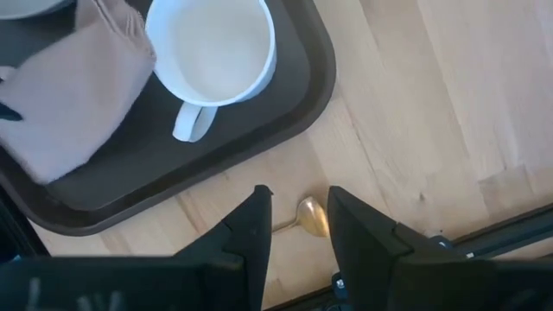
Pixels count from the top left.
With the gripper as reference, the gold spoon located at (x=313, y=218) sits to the right.
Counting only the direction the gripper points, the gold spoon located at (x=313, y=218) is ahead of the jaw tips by 16.1 centimeters.
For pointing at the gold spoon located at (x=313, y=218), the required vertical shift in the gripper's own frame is down.
